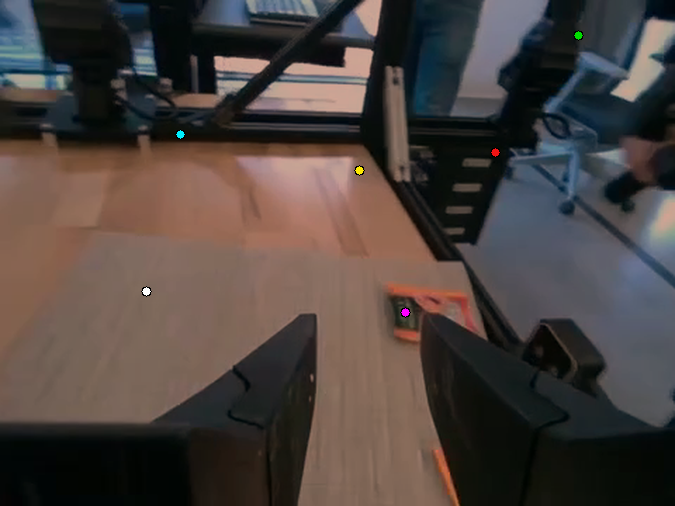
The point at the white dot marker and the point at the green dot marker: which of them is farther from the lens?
The point at the green dot marker.
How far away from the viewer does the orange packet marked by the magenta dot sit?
39.2 cm.
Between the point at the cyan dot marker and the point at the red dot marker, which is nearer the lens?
The point at the cyan dot marker.
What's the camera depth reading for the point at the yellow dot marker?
60.6 cm.
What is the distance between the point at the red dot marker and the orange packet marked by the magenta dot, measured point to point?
43.7 cm.
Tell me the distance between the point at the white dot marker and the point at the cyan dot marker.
29.7 cm.
